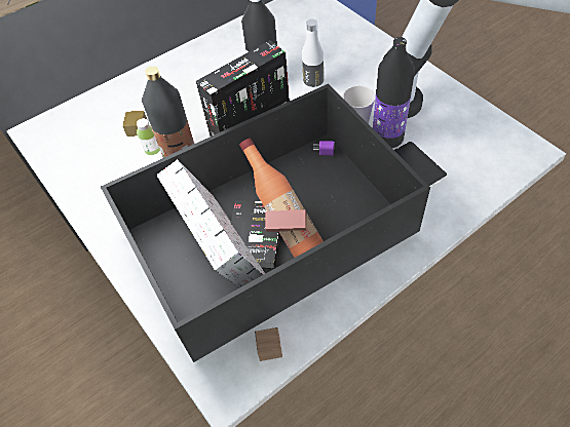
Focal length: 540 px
> depth of pixel (568, 9)
approximately 3.8 ft
> Now determine: pixel (291, 160) or pixel (27, 246), which is farther from the camera?
pixel (27, 246)
> Distance from the phone seen at (421, 163) to the bottle seen at (147, 138)?
approximately 2.4 ft
> Tell me the distance from the viewpoint to the bottle seen at (147, 138).
approximately 4.7 ft
> Camera distance of the phone seen at (421, 163)?
approximately 4.6 ft
> Estimate the distance that separates pixel (505, 45) and pixel (269, 192).
approximately 6.6 ft
> How far from pixel (307, 129) is pixel (385, 112)?
approximately 0.7 ft
